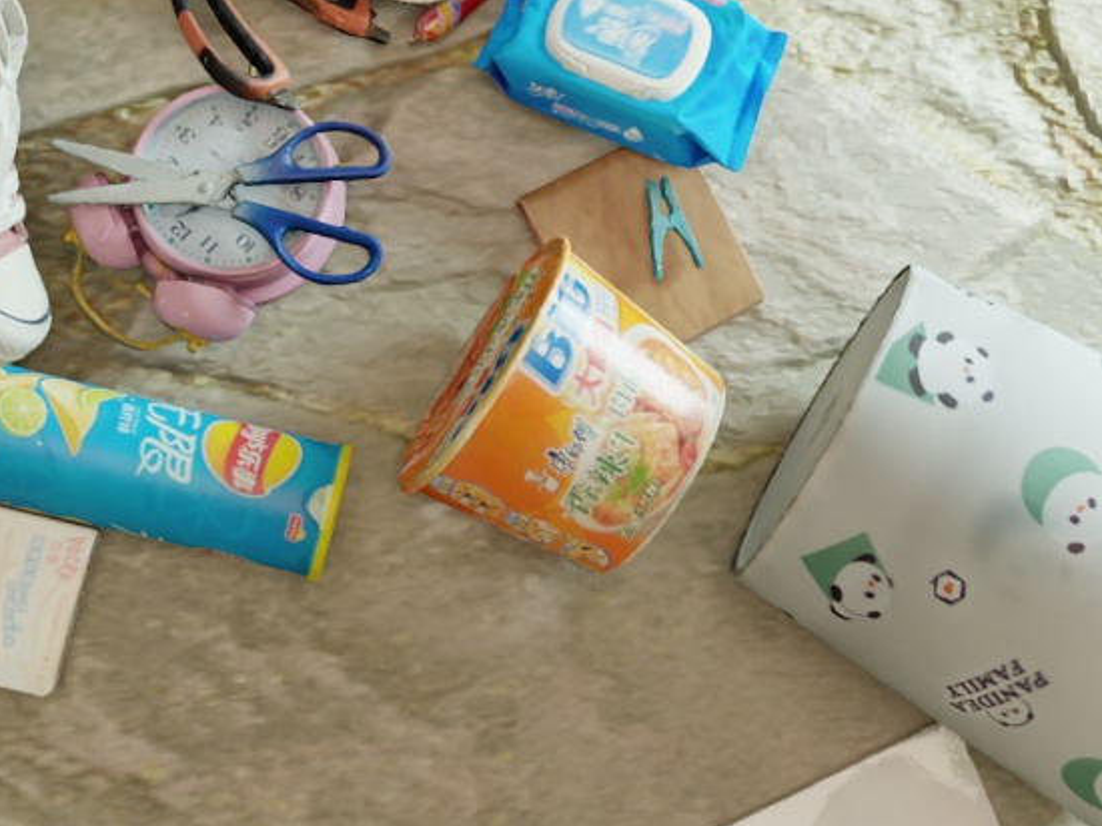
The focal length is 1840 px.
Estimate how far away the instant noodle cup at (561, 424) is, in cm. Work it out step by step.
Endpoints: (564, 238), (407, 492)
Physical size: about 15.1 cm
Size in pixels = sqrt((564 - 407)^2 + (492 - 238)^2) = 299 px
Distance from the camera = focal length * physical size / size in pixels = 1840 * 15.1 / 299 = 92.9 cm
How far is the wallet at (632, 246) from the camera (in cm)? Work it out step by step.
Endpoints: (597, 158), (690, 341)
Physical size: about 11.3 cm
Size in pixels = sqrt((690 - 597)^2 + (341 - 158)^2) = 205 px
Distance from the camera = focal length * physical size / size in pixels = 1840 * 11.3 / 205 = 101.4 cm
